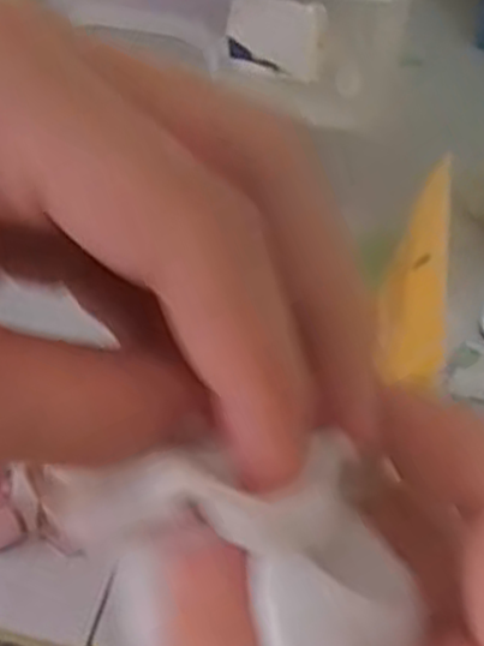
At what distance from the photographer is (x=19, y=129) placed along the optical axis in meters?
0.136

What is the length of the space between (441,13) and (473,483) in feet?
2.105

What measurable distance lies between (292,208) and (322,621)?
6.9 centimetres

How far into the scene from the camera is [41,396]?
5.71 inches

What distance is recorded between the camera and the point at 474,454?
0.520 feet

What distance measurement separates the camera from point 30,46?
0.450 ft

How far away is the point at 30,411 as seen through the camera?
0.145 m

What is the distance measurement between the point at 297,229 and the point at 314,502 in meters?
0.046

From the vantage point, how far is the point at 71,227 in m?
0.141

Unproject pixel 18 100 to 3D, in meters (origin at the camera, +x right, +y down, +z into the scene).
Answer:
(-0.034, -0.034, 0.136)

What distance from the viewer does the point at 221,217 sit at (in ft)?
0.459

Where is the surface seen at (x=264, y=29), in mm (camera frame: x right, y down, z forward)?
(10, -132, 412)

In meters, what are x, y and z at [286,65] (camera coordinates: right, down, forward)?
(0.020, -0.117, 0.417)

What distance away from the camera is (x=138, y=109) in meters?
0.140

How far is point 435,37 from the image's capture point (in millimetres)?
721
